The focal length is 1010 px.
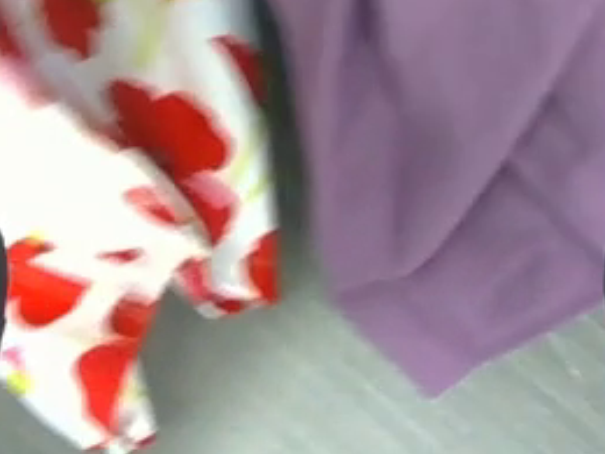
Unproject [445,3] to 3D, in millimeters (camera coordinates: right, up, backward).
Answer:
(36, 57, -251)

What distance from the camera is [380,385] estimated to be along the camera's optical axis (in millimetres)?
392

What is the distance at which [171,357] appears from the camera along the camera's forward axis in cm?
38.7

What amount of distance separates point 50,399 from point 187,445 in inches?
2.54

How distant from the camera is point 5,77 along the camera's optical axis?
26.8cm

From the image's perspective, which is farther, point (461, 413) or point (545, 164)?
point (461, 413)

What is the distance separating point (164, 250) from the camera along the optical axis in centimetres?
32.6

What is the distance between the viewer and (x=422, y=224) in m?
0.303

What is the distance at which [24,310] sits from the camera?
1.134ft

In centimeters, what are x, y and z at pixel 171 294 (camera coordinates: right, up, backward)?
(-5.0, -2.5, -38.8)

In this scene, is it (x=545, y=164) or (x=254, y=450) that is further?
(x=254, y=450)

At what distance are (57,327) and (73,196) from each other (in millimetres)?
55

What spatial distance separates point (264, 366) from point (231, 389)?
0.015 m

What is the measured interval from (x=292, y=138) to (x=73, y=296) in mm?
101

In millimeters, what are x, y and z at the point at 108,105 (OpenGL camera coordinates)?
(-65, 41, -335)

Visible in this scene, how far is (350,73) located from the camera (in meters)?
0.276

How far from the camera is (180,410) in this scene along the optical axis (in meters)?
0.387

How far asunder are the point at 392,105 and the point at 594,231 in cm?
6.8

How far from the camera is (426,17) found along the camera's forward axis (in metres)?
0.255

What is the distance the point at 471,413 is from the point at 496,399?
0.011 m
